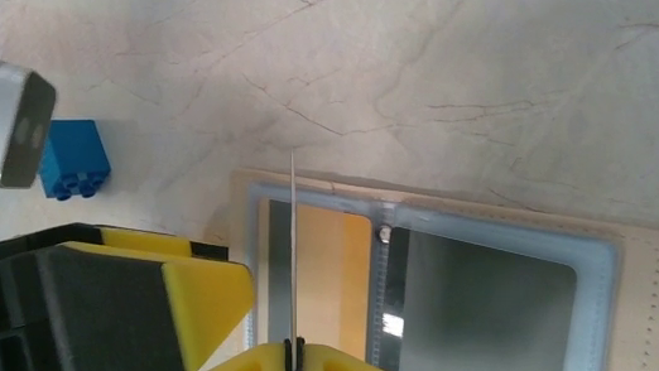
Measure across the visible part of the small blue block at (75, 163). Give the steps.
True span ≈ 4.7 cm
Edge pixels: (75, 120), (75, 194)
Apparent span = 194 - 120 = 74 px
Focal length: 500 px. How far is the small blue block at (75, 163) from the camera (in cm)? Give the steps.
Distance = focal length * true span / apparent span = 500 * 4.7 / 74 = 31.8 cm
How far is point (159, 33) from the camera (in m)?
0.26
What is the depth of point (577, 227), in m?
0.13
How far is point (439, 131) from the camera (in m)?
0.15
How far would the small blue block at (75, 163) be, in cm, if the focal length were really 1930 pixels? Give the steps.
Distance = focal length * true span / apparent span = 1930 * 4.7 / 74 = 122.6 cm
